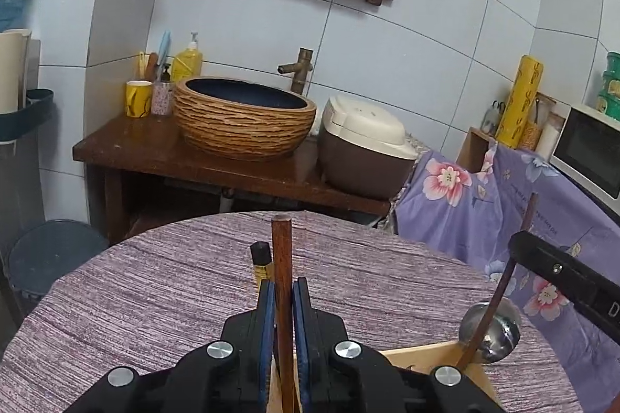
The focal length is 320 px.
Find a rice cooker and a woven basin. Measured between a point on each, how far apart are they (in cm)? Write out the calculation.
Rice cooker: at (362, 148), depth ≈ 66.1 cm
Woven basin: at (244, 122), depth ≈ 68.0 cm
Offset across the image ≈ 25.7 cm
Depth offset = 68.0 - 66.1 = 1.9 cm
Total distance = sqrt(offset across the image^2 + depth offset^2) = sqrt(25.7^2 + 1.9^2) = 25.8 cm
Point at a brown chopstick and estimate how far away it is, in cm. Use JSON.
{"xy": [282, 252], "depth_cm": 10.9}
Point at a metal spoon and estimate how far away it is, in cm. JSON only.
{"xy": [490, 331], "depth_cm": 17.0}
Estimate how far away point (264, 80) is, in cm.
104.4
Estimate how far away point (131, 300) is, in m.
0.335
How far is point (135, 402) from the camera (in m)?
0.058
